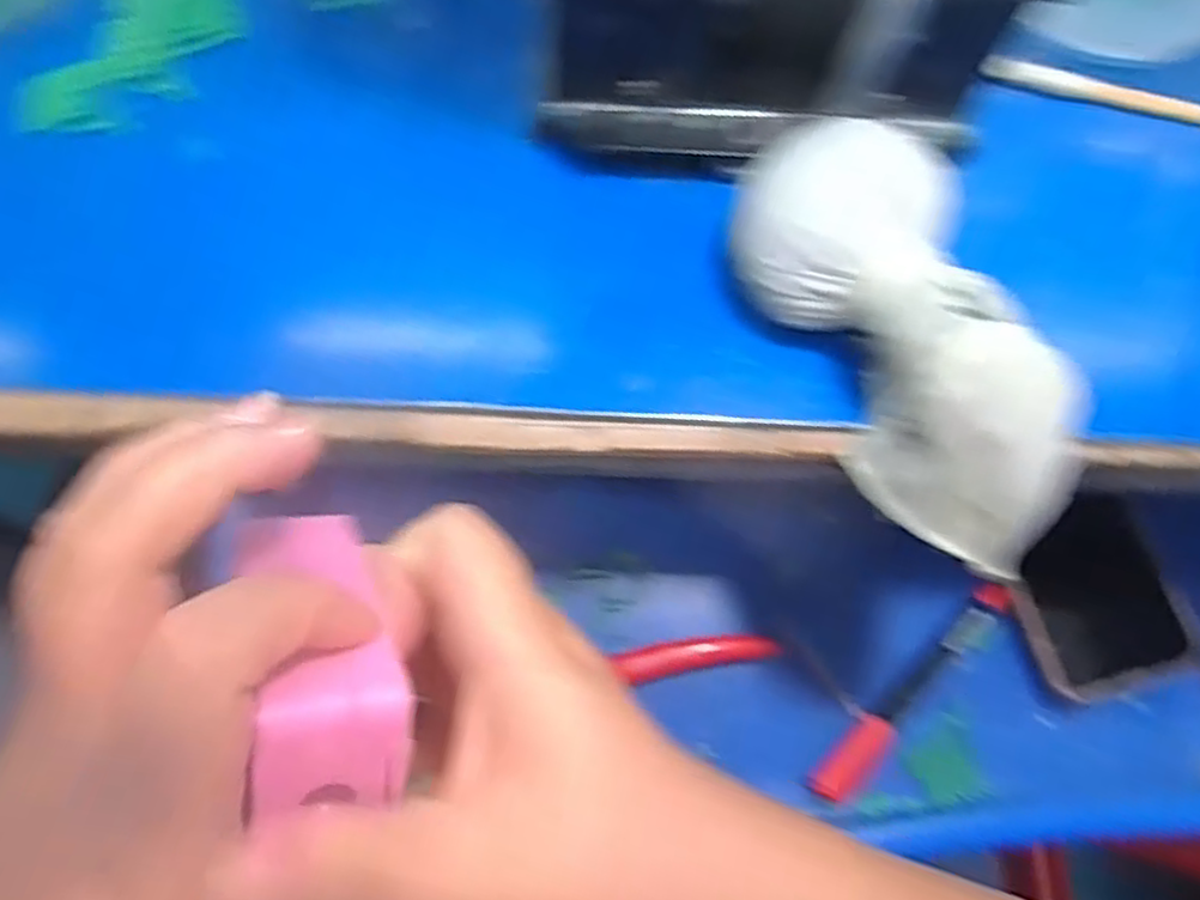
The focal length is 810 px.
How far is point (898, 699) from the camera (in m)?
0.353
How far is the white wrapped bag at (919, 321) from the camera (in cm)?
25.1
